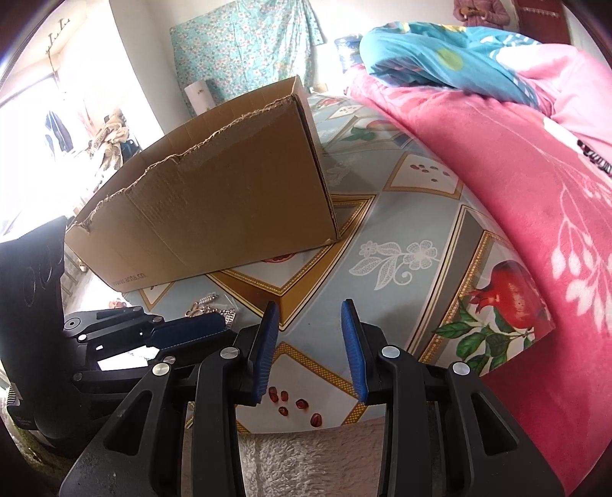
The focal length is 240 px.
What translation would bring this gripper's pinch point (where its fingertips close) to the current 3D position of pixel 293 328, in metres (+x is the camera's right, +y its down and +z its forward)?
(-0.013, 0.013, 0.016)

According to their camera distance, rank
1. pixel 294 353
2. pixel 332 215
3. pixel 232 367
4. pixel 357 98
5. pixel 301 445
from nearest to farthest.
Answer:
pixel 232 367 < pixel 301 445 < pixel 294 353 < pixel 332 215 < pixel 357 98

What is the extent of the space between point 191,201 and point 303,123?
0.296 feet

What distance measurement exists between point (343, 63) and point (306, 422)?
210.1 cm

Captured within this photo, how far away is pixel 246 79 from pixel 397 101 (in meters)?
1.92

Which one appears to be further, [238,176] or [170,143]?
[170,143]

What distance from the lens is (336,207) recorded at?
0.684 ft

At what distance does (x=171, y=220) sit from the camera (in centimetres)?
15.2

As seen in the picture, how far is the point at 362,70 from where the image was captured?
57.7 centimetres

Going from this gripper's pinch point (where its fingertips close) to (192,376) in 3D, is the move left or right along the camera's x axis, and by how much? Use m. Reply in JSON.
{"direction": "left", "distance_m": 0.045}

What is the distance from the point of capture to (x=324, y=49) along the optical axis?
1.44 m

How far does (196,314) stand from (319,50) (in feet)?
7.13

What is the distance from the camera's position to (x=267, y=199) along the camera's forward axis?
14.8 centimetres

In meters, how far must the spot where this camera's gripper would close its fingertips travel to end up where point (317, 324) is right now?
0.02

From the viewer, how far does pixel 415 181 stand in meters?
0.18

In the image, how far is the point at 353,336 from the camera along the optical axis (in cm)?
9.1

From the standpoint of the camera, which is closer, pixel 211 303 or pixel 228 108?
pixel 211 303

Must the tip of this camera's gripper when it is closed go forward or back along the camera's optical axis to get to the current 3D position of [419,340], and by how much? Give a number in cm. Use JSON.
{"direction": "back", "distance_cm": 2.3}

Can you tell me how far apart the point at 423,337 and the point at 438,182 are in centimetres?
12.5

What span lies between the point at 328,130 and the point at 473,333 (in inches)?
13.83

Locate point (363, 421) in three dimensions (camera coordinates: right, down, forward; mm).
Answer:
(26, 86, 95)

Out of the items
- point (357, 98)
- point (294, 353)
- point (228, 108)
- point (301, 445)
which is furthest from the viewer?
point (357, 98)

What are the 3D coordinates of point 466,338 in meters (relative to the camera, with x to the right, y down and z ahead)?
(0.075, 0.043, 0.092)

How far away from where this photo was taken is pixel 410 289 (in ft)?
0.41

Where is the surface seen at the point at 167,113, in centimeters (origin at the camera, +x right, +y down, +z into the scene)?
(-119.6, -113.5, 141.8)

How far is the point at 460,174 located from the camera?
0.598 ft

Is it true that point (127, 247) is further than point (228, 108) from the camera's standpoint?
No
